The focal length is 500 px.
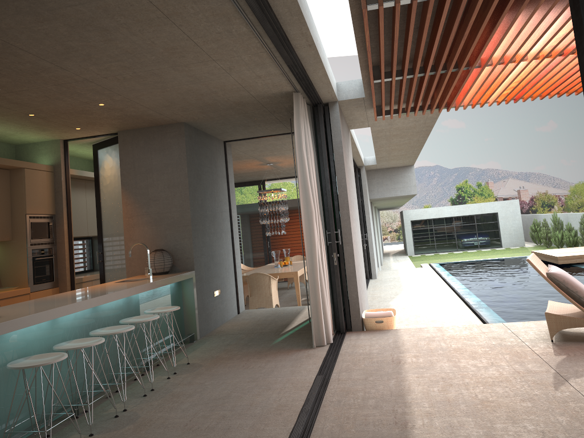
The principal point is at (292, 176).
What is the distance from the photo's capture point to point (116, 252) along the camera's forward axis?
7.45 m

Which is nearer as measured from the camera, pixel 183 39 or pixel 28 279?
pixel 183 39

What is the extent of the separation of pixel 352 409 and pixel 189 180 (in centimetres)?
411

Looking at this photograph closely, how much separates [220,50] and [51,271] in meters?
4.50

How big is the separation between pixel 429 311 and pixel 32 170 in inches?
265

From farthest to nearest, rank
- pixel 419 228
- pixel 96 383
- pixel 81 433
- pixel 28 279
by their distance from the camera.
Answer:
pixel 419 228 → pixel 28 279 → pixel 96 383 → pixel 81 433

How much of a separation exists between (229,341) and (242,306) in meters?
2.35

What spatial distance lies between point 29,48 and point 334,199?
12.8 ft

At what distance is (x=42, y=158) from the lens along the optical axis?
24.2 ft

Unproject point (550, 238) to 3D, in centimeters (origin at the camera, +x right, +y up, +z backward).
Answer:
(1372, -326, -2680)

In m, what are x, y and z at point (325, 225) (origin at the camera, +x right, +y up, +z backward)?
(0.44, -0.65, -6.70)

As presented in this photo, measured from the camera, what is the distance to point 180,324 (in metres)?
6.57

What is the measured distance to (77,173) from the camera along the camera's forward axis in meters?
7.90

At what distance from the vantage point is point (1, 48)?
3.93m

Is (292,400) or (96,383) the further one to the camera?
(96,383)

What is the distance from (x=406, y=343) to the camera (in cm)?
553

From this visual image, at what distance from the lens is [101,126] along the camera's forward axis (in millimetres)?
6842

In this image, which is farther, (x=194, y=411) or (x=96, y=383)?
(x=96, y=383)

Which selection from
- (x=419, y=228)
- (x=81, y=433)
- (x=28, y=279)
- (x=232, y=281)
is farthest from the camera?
(x=419, y=228)

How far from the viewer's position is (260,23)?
3.83 m

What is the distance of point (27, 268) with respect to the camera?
6.61 metres

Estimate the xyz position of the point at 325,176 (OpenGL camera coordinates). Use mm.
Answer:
(432, 2, -6415)

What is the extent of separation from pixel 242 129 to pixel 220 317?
9.50ft
